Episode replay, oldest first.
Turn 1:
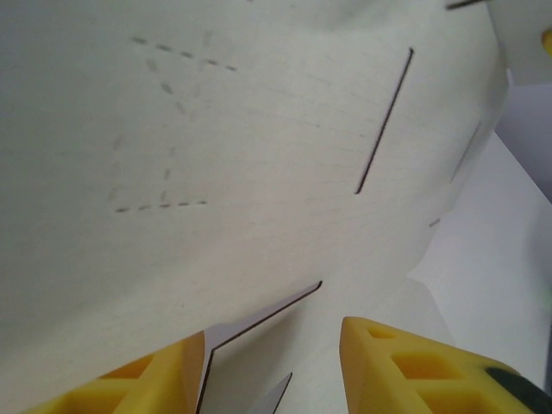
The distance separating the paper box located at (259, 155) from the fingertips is 52 mm.
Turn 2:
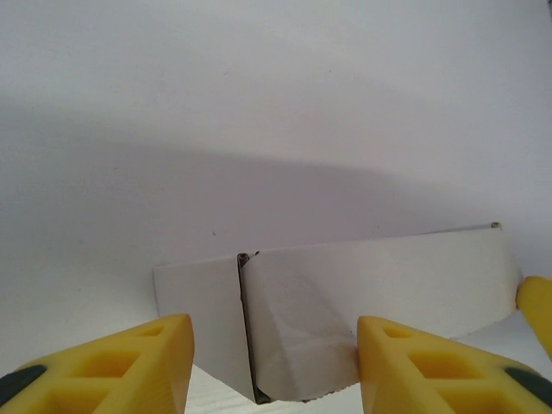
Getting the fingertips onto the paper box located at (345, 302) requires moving 20 mm right, 2 mm up and 10 mm forward.
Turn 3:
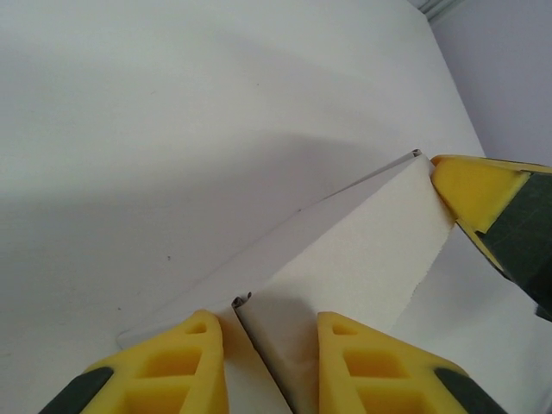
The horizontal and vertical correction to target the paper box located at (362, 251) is 29 mm right and 6 mm up.
